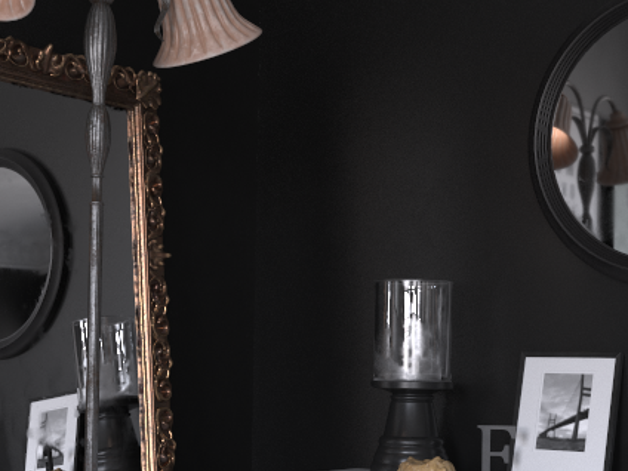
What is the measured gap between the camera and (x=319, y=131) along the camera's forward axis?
15.6 ft

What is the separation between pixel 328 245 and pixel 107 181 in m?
0.88

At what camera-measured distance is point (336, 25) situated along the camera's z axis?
4.75m

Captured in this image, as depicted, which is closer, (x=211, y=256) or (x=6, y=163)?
(x=6, y=163)

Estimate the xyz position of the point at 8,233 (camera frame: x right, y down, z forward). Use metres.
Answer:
(-0.89, -0.01, 3.84)

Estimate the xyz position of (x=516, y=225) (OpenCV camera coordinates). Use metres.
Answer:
(0.65, -0.03, 4.24)

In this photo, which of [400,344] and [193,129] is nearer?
[400,344]

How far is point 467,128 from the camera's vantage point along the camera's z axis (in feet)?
14.4

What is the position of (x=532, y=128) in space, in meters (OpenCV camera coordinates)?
(0.69, -0.34, 4.19)

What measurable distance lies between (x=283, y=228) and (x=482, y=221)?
826 millimetres

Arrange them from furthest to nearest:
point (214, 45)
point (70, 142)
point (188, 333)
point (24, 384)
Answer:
1. point (188, 333)
2. point (70, 142)
3. point (24, 384)
4. point (214, 45)

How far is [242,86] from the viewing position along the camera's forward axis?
4.86 meters

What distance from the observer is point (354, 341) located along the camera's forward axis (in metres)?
4.58

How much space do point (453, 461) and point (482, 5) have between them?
151 centimetres

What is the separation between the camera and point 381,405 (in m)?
4.49

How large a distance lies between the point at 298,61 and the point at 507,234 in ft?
3.59

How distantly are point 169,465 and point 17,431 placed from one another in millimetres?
626

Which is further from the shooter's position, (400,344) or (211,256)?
(211,256)

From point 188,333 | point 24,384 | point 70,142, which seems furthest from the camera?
point 188,333

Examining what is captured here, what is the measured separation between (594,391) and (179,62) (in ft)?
5.20

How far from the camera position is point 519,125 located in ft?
14.0

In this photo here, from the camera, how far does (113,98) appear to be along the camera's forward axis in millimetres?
4250

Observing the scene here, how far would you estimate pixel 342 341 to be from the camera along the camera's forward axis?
4.61m
